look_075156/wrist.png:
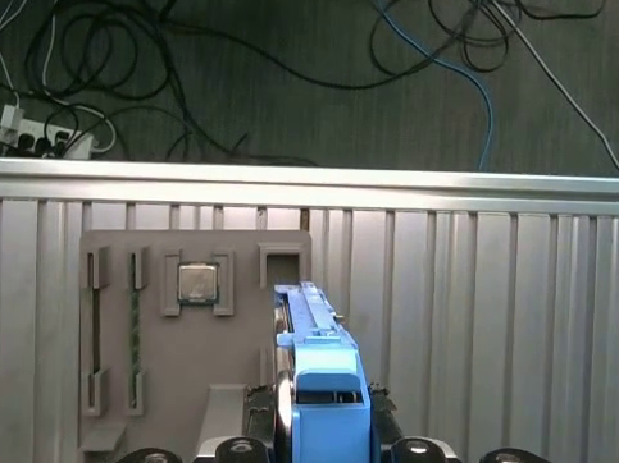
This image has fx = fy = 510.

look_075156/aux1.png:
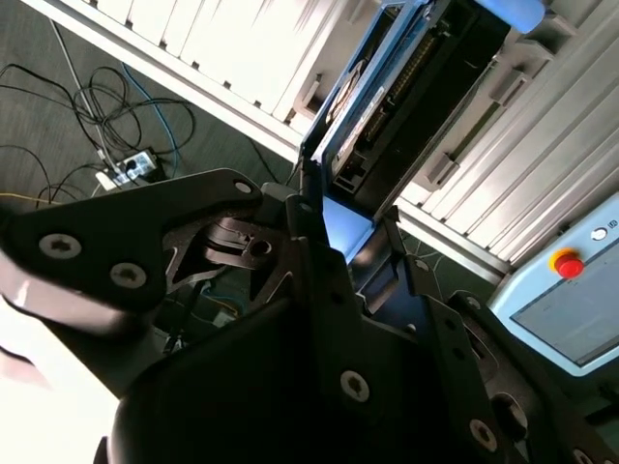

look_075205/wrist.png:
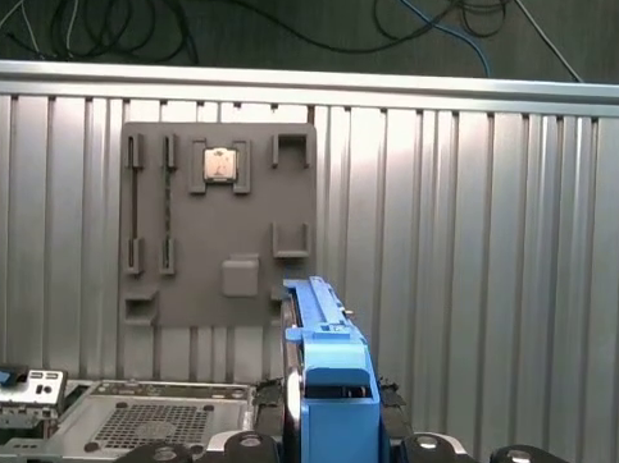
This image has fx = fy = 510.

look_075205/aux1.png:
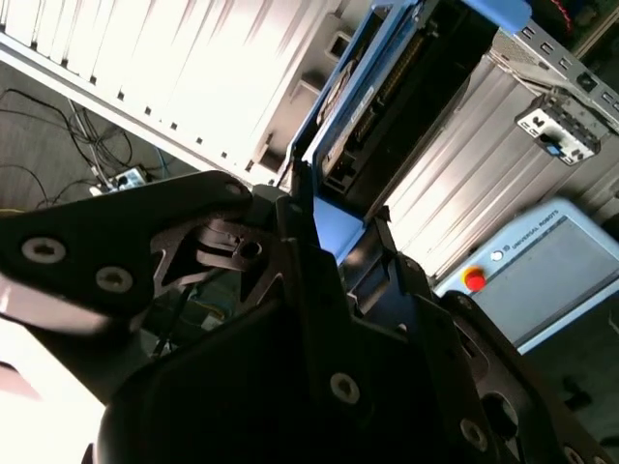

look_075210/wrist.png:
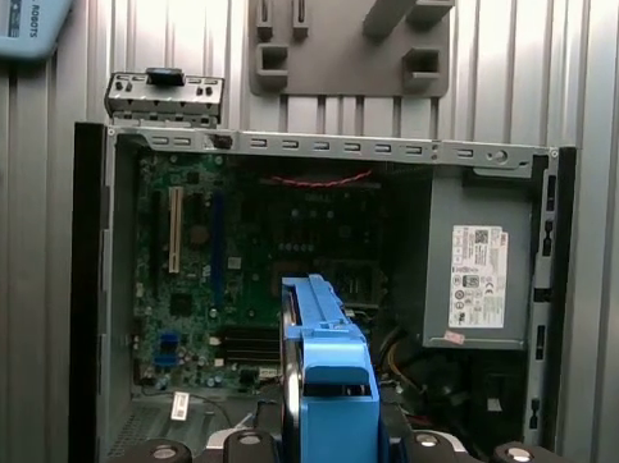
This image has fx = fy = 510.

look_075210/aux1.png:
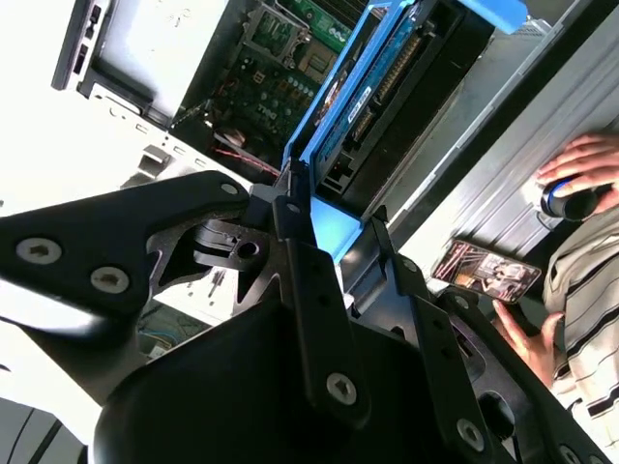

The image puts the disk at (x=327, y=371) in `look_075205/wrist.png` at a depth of 13 cm.
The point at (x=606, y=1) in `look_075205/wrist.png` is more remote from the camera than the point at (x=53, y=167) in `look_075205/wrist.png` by 88 cm.
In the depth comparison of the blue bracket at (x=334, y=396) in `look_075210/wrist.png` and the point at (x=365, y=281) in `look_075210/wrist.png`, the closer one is the blue bracket at (x=334, y=396) in `look_075210/wrist.png`.
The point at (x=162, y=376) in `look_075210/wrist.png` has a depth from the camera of 52 cm.
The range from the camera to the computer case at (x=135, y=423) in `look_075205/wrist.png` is 44 cm.
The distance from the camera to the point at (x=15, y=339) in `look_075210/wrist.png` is 52 cm.
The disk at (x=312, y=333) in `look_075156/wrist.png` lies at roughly 16 cm from the camera.
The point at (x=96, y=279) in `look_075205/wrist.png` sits 54 cm from the camera.
